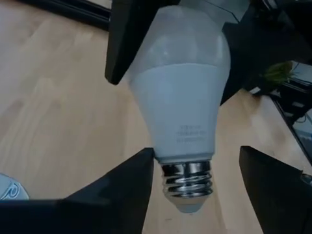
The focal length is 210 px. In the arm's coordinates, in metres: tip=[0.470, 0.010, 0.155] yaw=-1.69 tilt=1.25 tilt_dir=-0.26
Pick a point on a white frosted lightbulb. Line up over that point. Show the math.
White frosted lightbulb: pixel (178, 97)
Where the gripper would land: (196, 155)
Error right in the picture ≈ -0.020 m
Error up in the picture ≈ 0.009 m
Picture right, in the arm's axes = (cos(yaw), sin(yaw)) = (cos(-1.69), sin(-1.69)) = (-0.119, -0.993)
Picture up, in the arm's axes = (-sin(yaw), cos(yaw)) = (0.993, -0.119)
Move = error right × picture right + error up × picture up = -0.020 × (-0.119, -0.993) + 0.009 × (0.993, -0.119) = (0.011, 0.019) m
Target = tip + move = (0.470, 0.010) + (0.011, 0.019) = (0.481, 0.029) m
Distance to move = √(0.011² + 0.019²) = 0.022 m
Lined up already (within 0.02 m)? 0.022 ≥ 0.02, so no
